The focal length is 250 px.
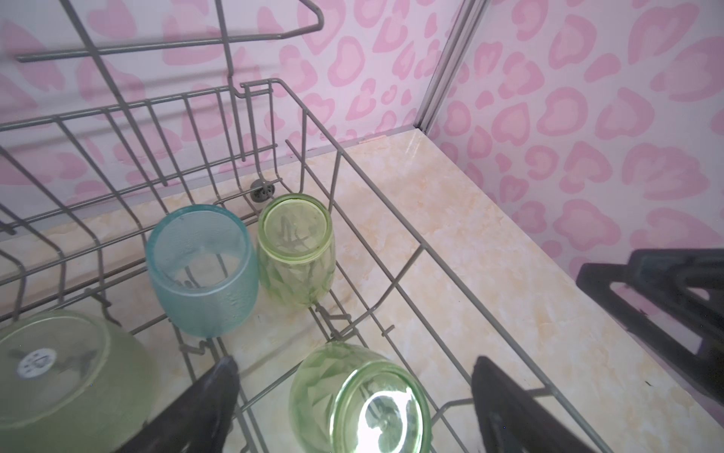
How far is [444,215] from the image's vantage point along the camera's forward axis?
0.450 meters

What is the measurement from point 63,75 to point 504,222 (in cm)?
62.9

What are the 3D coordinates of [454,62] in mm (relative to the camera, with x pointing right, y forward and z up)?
(210, 518, 314)

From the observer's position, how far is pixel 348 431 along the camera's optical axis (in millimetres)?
138

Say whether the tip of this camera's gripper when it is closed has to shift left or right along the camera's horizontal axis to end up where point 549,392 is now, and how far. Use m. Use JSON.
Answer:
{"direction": "right", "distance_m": 0.118}

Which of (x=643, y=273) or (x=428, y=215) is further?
(x=428, y=215)

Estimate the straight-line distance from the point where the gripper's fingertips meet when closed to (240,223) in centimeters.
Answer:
12.3

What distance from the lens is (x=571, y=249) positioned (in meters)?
0.472

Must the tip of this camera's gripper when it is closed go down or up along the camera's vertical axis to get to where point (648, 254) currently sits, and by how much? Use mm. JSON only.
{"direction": "up", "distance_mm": 40}

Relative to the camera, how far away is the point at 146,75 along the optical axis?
287 mm

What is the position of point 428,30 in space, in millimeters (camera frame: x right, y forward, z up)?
(138, 457, 332)

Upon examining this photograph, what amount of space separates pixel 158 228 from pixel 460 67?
596 millimetres

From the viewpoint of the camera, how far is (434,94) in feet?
1.845

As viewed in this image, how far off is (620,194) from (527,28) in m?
0.292

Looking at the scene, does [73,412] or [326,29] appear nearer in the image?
[73,412]

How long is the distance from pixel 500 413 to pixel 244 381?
0.254 metres

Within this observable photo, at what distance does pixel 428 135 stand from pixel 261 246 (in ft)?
1.866

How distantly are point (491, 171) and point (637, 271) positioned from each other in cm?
49.9

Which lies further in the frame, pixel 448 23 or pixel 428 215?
pixel 448 23

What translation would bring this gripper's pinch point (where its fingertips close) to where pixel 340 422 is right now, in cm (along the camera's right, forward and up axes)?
(-0.5, 4.4, -5.0)

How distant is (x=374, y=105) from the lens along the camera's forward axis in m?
0.514

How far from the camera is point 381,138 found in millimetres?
555

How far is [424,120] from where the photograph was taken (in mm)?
614

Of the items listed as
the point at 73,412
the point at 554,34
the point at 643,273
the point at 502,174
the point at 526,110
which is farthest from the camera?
the point at 502,174

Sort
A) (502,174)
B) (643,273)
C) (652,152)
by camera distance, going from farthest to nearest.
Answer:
1. (502,174)
2. (652,152)
3. (643,273)

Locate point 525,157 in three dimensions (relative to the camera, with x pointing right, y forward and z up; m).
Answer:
(0.334, 0.486, 0.125)

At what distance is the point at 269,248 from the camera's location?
0.650 ft
